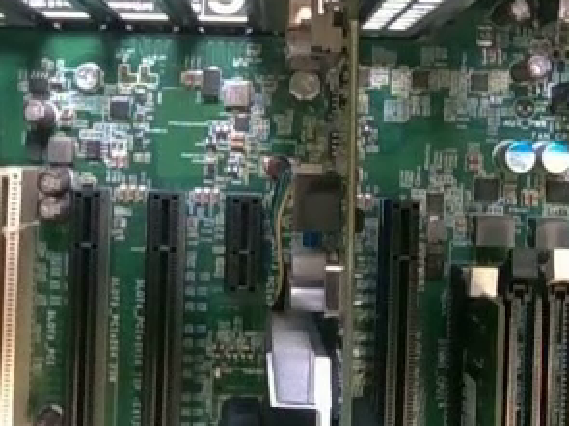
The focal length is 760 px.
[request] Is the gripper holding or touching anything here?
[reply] No gripper can be clearly made out in this photo, so I can't see it holding or touching anything.
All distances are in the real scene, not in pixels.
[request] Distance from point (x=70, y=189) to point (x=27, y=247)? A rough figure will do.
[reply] They're about 19 mm apart.
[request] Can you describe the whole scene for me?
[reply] This is a close view looking down on a green computer motherboard, with a row of long dark slots and one cream slot at the left. A card stands upright near the middle, seen edge-on, with some thin coloured wires beside it. Small electronic parts are scattered over the board, and metal vents show along the top.
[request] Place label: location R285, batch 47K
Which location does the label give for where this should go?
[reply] Location R285
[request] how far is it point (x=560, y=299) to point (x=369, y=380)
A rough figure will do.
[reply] About 53 mm, straight-line.
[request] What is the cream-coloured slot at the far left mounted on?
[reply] The cream-coloured slot is on the green circuit board.
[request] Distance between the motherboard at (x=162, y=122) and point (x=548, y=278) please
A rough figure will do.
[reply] 106 mm
